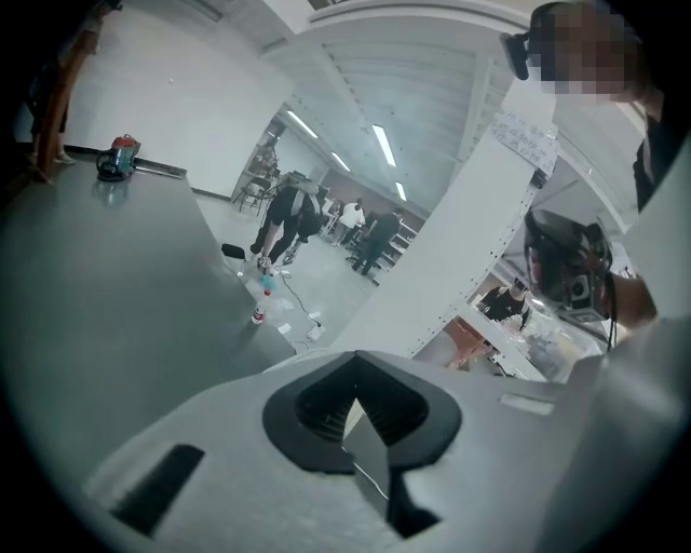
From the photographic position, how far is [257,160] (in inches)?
125.29

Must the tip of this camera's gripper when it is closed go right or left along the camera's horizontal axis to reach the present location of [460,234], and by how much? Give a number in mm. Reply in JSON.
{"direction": "right", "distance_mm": 343}

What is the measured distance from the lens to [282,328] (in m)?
1.307

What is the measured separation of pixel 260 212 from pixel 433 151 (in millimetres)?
3793

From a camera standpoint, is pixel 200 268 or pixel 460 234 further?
pixel 200 268

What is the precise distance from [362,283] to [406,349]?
2.841m

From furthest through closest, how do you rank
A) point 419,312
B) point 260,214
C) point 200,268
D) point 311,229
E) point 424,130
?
point 260,214 > point 424,130 > point 311,229 > point 200,268 > point 419,312

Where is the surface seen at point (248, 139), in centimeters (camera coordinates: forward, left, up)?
(236.4, 194.4, 263.5)

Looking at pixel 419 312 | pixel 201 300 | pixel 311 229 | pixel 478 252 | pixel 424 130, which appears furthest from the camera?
pixel 424 130

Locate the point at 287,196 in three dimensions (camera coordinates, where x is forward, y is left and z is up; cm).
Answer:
(138.2, 56.1, 72.7)

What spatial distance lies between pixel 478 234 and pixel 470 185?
163mm

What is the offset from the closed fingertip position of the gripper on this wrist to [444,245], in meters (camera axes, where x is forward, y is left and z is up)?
(0.360, -0.295, 0.144)

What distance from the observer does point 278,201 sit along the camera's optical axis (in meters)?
1.424

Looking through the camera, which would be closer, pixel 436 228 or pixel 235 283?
pixel 436 228

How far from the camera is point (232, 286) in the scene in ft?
3.046

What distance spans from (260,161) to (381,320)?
4506 mm

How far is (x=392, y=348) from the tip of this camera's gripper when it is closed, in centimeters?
58.7

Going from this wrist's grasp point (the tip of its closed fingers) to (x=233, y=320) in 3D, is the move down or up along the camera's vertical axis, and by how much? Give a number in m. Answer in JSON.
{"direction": "down", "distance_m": 0.194}

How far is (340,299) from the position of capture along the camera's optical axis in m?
2.370

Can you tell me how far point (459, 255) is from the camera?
0.457 meters

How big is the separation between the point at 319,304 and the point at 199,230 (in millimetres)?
1480

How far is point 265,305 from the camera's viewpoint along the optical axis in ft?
2.628

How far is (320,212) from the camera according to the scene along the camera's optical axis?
1.424m

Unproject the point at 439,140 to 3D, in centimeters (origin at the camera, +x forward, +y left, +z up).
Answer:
(193.0, -143.0, 208.6)

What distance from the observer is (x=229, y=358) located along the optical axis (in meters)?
0.591

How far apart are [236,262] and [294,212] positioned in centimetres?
67.5
